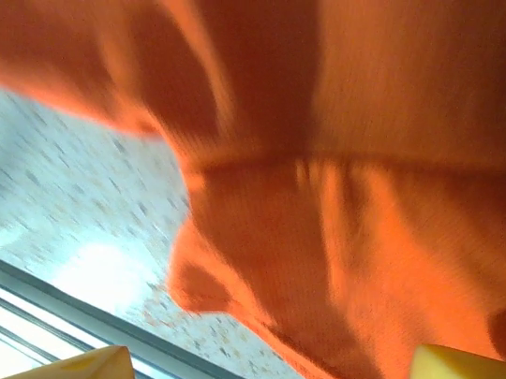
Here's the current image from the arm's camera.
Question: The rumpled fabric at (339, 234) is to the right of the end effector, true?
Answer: yes

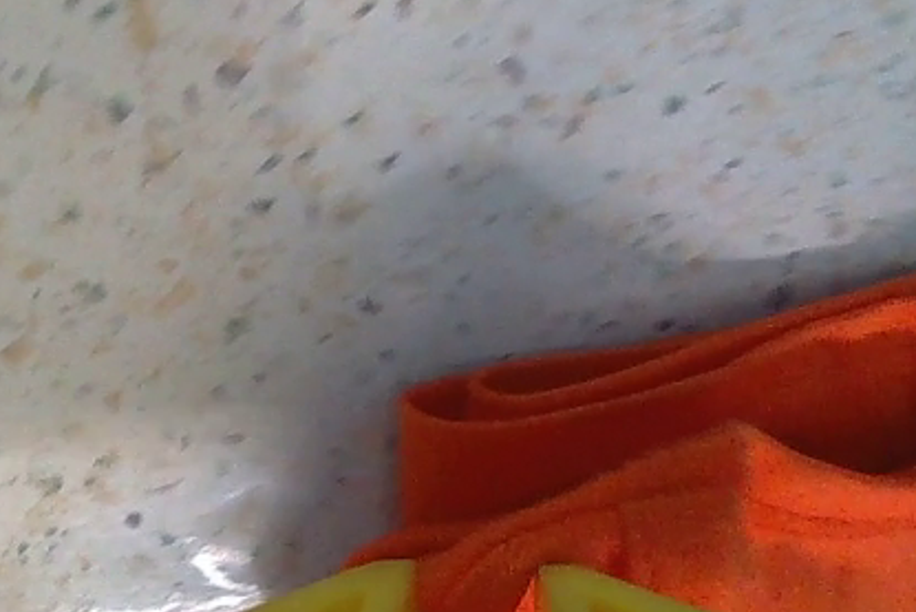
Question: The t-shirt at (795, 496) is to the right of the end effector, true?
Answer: yes

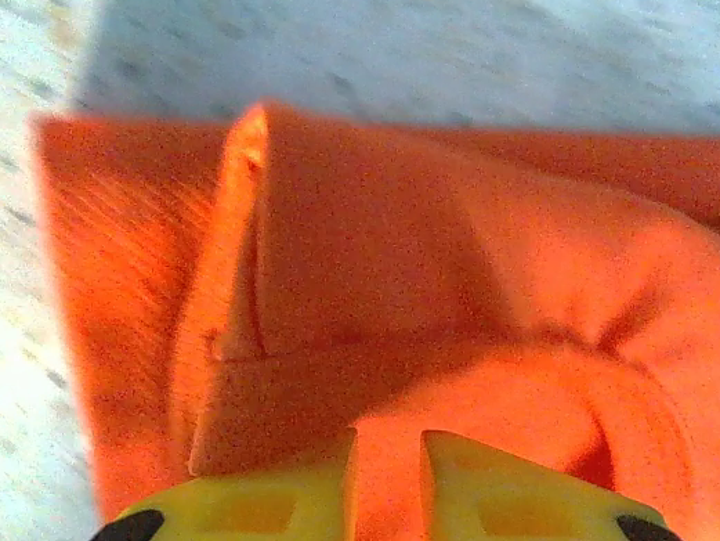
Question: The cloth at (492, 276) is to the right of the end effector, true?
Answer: yes

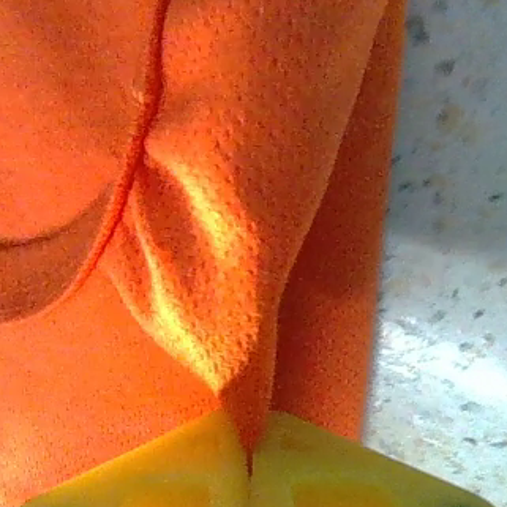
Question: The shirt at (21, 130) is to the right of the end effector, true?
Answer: no

